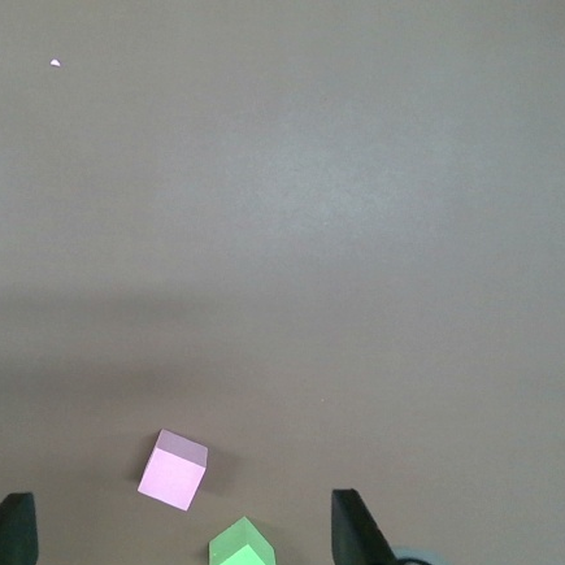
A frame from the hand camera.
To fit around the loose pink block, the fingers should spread 6.6 centimetres.
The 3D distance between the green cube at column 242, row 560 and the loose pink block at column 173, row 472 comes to 13.7 centimetres.
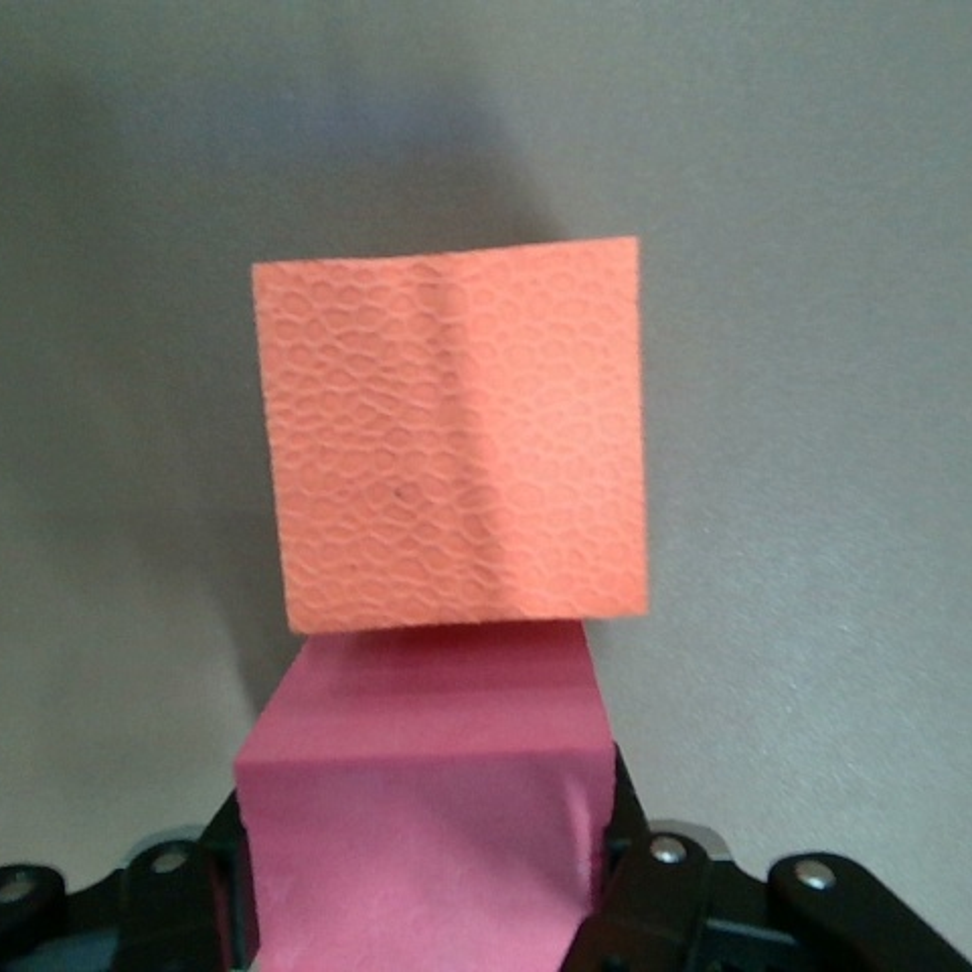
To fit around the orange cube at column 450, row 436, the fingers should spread 5.8 centimetres.
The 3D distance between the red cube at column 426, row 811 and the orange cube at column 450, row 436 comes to 6.1 centimetres.
